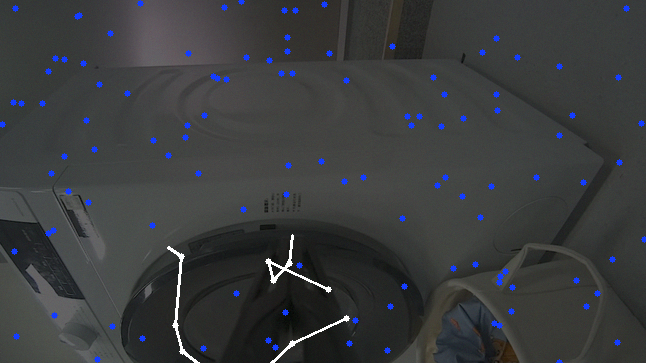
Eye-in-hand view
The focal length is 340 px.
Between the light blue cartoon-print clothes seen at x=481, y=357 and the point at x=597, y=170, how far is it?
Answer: 29.3 centimeters
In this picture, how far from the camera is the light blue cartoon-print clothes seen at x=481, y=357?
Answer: 45.0 centimeters
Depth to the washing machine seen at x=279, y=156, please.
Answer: 42.7 centimeters
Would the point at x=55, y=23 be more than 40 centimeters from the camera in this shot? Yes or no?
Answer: yes
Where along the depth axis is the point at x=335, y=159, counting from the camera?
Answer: 43.1 centimeters
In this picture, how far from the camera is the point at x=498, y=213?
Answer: 49.6 centimeters
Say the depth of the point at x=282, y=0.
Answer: 112.1 centimeters
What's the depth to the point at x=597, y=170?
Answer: 48.2 centimeters
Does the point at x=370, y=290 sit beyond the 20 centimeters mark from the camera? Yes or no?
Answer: yes
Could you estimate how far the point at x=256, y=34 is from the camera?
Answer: 115.5 centimeters
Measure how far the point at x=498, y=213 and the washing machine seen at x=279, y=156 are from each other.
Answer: 31.5 centimeters
